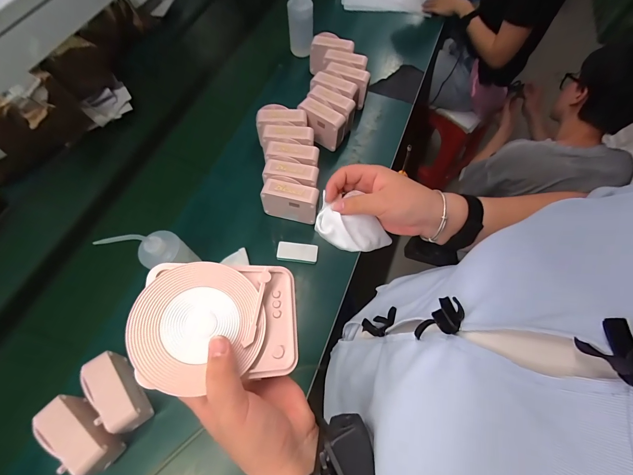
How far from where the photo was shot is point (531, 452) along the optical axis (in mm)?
158

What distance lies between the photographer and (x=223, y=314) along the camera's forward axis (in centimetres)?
24.8

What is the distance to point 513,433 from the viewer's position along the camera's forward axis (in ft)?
0.55

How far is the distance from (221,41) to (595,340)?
152.0 cm

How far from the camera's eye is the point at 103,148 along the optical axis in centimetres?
85.2

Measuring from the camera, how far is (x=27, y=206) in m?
0.80

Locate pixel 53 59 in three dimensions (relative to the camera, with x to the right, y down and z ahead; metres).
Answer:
(-0.665, -0.451, 0.749)

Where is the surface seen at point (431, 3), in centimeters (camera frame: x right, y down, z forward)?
(39.7, -80.6, 102.1)

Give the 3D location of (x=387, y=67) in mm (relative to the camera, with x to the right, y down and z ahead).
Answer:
(224, -539, 940)

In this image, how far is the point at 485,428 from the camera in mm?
177

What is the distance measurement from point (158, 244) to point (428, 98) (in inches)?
43.65

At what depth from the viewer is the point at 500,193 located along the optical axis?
954 mm

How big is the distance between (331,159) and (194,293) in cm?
63.5

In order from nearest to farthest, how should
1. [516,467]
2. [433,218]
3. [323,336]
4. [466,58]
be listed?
[516,467] → [433,218] → [323,336] → [466,58]

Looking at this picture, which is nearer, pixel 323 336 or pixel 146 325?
pixel 146 325

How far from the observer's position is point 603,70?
2.590 feet

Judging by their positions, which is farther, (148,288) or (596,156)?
(596,156)

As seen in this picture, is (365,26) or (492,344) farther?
(365,26)

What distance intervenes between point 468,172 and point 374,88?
44.4 cm

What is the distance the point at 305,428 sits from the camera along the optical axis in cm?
24.9

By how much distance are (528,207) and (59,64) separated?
1.08m

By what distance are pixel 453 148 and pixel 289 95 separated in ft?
2.93

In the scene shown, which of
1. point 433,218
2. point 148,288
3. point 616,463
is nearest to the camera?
point 616,463
